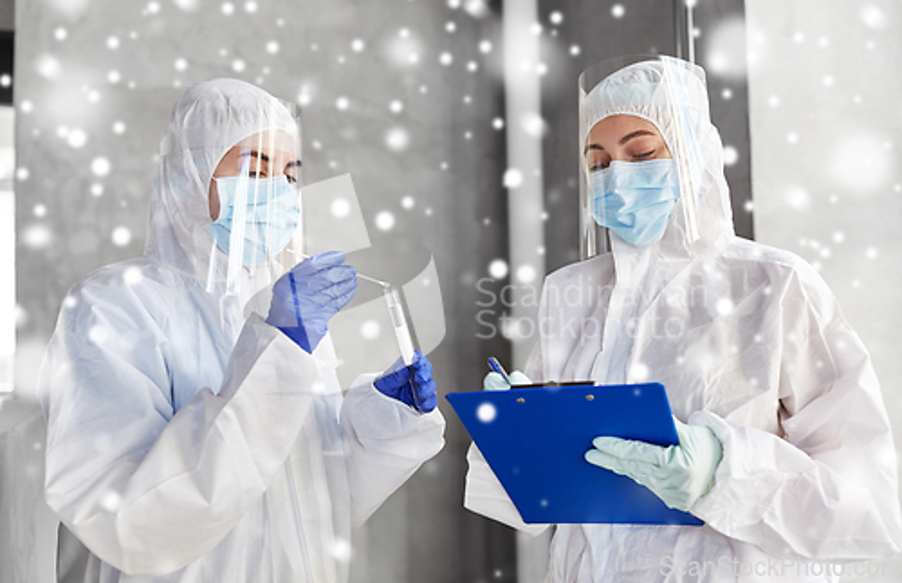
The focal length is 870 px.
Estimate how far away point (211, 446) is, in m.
1.034
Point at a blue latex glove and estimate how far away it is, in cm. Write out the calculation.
Location: (664, 462)
Endpoints: (587, 455), (717, 468)
Span in the image = sqrt((717 - 587)**2 + (468 - 455)**2) = 131 px
Actual span ~ 16.2 cm
Distance = focal length * actual span / span in the image = 870 * 16.2 / 131 = 107.6 cm
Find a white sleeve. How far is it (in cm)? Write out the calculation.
Location: (161, 455)
Endpoints: (49, 488), (320, 376)
Span in the image = sqrt((320 - 49)**2 + (488 - 376)**2) = 293 px
Actual span ~ 35.3 cm
Distance = focal length * actual span / span in the image = 870 * 35.3 / 293 = 104.8 cm
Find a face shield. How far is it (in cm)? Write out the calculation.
Location: (230, 190)
Endpoints: (224, 296), (233, 80)
Span in the image = sqrt((233 - 224)**2 + (296 - 80)**2) = 216 px
Actual span ~ 27.6 cm
Distance = focal length * actual span / span in the image = 870 * 27.6 / 216 = 111.2 cm
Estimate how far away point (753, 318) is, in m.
1.189
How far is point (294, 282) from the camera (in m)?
1.079
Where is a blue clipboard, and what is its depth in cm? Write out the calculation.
Location: (561, 444)
Endpoints: (448, 399), (702, 522)
Span in the image = sqrt((702 - 448)**2 + (522 - 399)**2) = 282 px
Actual span ~ 36.2 cm
Distance = focal length * actual span / span in the image = 870 * 36.2 / 282 = 111.7 cm
